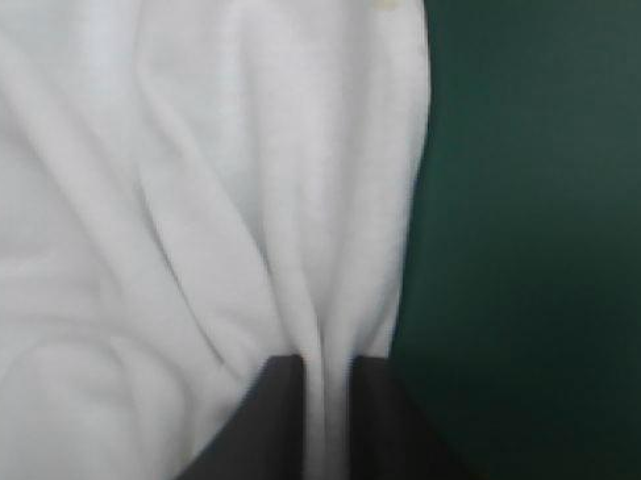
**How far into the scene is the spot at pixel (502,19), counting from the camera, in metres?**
About 0.123 m

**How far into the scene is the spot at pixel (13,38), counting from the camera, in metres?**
About 0.150 m

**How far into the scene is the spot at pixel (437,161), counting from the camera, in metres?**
About 0.126 m

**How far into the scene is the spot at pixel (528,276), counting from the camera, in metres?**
About 0.118 m

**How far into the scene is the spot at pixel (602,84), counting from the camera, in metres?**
About 0.116 m

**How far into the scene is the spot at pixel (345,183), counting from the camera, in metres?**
About 0.129 m

